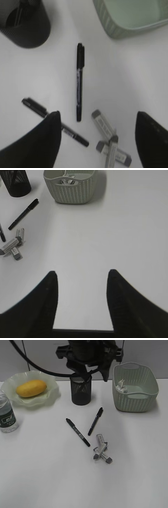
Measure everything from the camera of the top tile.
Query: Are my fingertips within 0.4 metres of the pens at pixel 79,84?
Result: yes
